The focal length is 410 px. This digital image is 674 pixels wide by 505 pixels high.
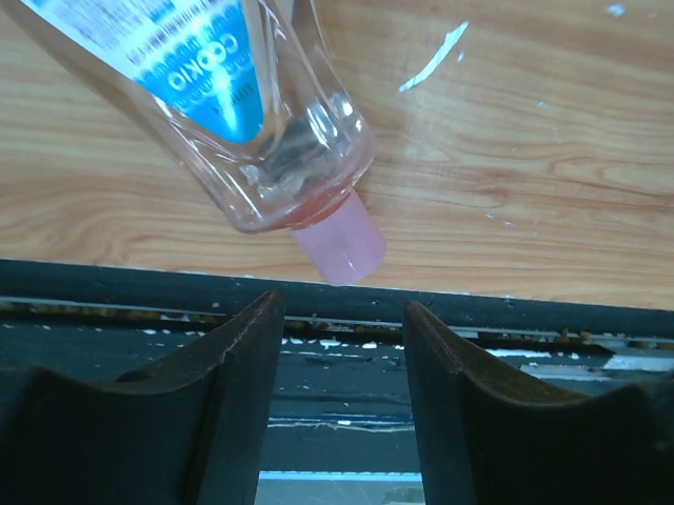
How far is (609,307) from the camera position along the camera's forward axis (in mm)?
236

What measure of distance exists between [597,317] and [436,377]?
0.196m

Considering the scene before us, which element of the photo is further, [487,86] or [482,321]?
[482,321]

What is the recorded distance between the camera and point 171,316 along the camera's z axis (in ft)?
0.740

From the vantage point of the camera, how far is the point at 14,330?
0.212m

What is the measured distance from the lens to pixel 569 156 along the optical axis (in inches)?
7.31

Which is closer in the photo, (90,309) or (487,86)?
(487,86)

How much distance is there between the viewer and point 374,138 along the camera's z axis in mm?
162

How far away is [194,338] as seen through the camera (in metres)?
0.224

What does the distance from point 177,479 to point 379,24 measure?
0.516 feet

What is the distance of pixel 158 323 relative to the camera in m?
0.223

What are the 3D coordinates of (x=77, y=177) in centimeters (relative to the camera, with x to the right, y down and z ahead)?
(-11.4, -3.4, 17.5)

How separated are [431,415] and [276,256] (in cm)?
12.1

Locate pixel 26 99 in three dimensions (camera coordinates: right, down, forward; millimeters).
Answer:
(-123, -61, 158)

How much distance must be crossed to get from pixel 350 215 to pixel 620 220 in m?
0.142

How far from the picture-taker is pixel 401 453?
0.285m

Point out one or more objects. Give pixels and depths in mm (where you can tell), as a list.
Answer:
- black rail (527, 316): 239 mm
- pink cap (345, 243)

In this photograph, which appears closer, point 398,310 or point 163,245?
point 163,245
